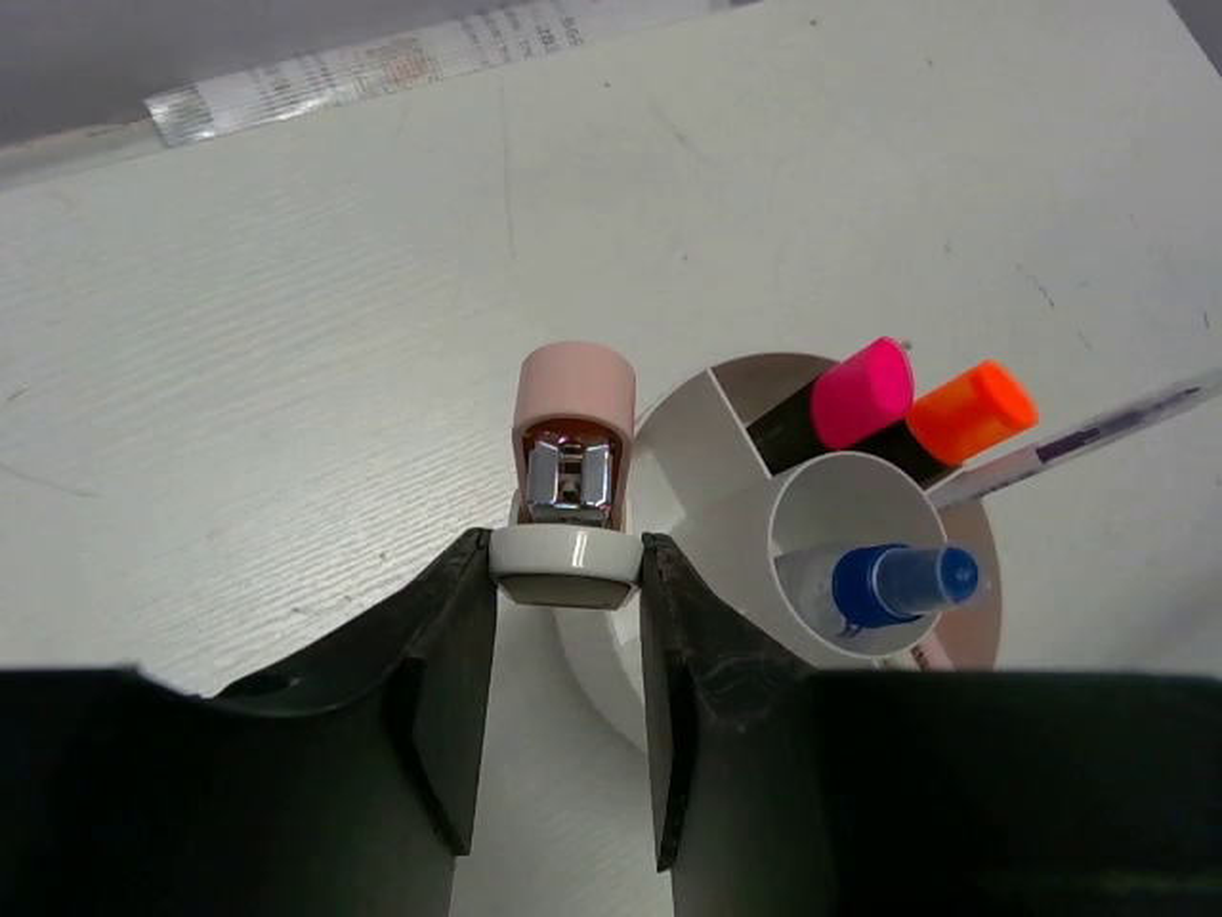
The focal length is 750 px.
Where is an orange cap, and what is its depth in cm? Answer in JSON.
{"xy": [982, 409], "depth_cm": 23.7}
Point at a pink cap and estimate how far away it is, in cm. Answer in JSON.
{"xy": [863, 392], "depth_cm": 22.3}
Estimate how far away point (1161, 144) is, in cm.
50.1
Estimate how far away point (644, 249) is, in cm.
36.7
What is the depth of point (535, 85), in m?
0.37
